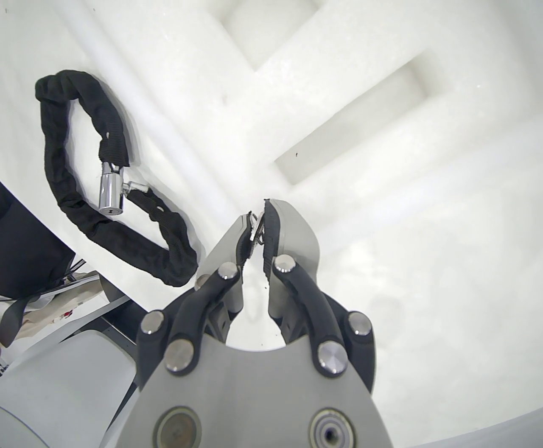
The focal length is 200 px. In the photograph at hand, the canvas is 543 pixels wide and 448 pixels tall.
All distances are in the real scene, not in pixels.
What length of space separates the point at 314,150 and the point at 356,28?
0.065 metres

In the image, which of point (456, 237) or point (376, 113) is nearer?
point (376, 113)

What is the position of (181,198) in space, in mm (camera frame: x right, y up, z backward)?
(-83, 19, -204)

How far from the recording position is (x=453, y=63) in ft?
0.290

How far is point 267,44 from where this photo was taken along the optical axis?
4.24 inches

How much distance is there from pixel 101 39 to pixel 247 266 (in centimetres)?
21.7

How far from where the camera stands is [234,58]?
0.374 ft

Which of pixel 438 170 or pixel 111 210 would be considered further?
pixel 111 210

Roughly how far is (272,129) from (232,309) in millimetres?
102

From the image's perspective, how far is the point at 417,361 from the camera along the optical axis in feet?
0.677

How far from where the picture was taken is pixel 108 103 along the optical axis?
169 millimetres

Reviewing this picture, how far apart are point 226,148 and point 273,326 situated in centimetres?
21.6

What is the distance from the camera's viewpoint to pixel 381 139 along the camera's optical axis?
11.1 centimetres

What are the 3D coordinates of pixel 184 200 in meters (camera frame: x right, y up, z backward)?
(-0.081, 0.017, -0.204)

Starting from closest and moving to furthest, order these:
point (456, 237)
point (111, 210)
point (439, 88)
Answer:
1. point (439, 88)
2. point (456, 237)
3. point (111, 210)

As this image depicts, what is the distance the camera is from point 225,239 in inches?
4.05

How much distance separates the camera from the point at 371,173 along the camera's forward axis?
4.71 inches

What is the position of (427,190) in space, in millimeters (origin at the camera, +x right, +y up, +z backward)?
(97, 16, -113)

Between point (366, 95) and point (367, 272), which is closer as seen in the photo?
point (366, 95)

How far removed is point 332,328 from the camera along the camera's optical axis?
6.4 cm

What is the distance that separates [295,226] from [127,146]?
0.195m

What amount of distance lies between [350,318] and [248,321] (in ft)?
0.709

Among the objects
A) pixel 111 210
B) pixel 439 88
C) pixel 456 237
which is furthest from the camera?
pixel 111 210
